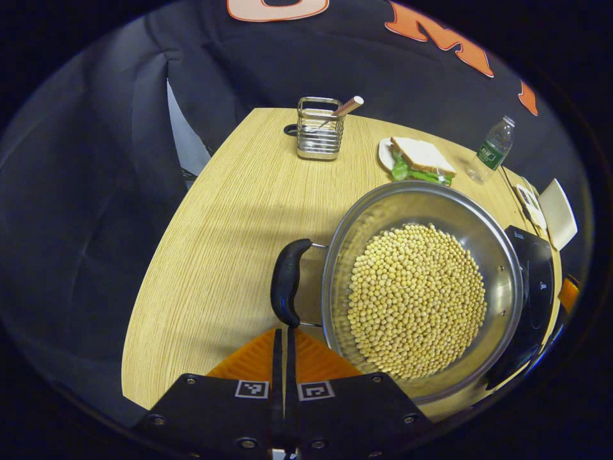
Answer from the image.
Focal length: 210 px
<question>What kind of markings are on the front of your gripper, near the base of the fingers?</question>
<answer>There are two square black-and-white markers, one on each side.</answer>
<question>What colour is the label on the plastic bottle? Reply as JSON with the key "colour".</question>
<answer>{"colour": "green"}</answer>
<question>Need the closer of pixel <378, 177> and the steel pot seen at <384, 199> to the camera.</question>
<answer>the steel pot seen at <384, 199></answer>
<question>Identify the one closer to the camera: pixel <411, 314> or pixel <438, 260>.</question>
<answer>pixel <411, 314></answer>
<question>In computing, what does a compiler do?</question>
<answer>Translates source code into another form, usually machine code</answer>
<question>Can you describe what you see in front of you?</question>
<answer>I see a light wooden table with a large metal pot full of pale, round beans or similar small items on its right side. Farther back are a metal wire basket with a handle, a sandwich with leafy greens, and a clear bottle. Dark fabric surrounds the table, with some orange letters at the top of the view.</answer>
